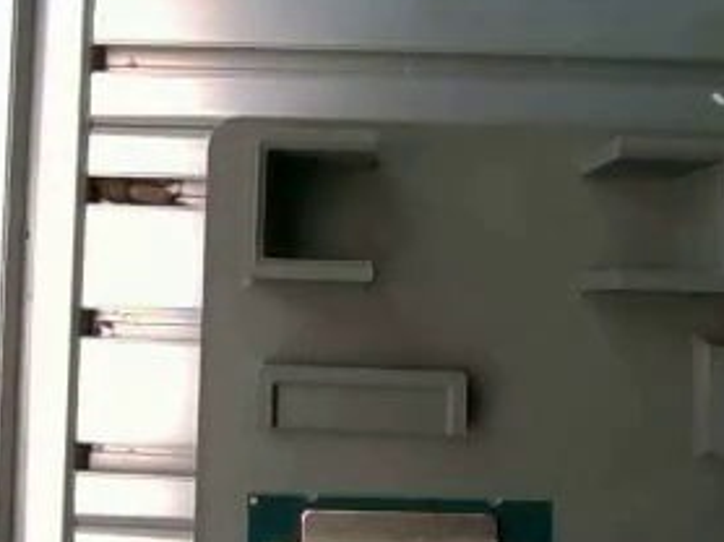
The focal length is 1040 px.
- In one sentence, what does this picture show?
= A grey plate with raised rectangular brackets lies on a slotted metal surface, with a green-edged, metal-topped computer chip partly visible at the bottom.
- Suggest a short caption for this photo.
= Computer chip on a grey fixture plate
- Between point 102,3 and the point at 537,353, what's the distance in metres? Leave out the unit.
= 0.17
